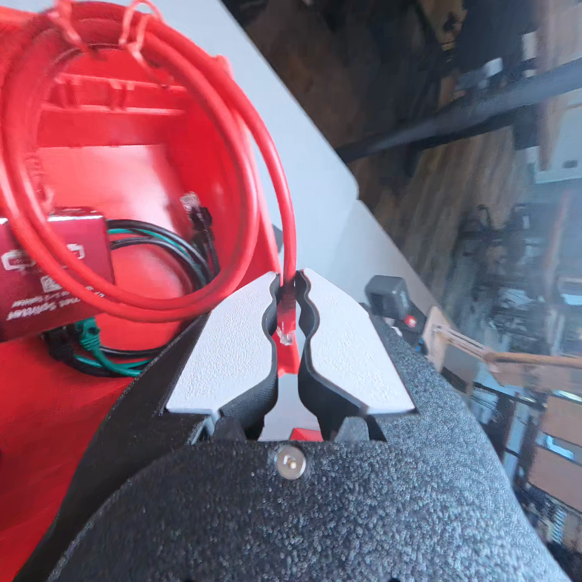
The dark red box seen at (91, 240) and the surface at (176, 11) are 22 centimetres apart.
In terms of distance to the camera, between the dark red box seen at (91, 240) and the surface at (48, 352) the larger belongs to the surface at (48, 352).
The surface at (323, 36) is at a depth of 117 centimetres.
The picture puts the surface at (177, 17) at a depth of 20 centimetres.
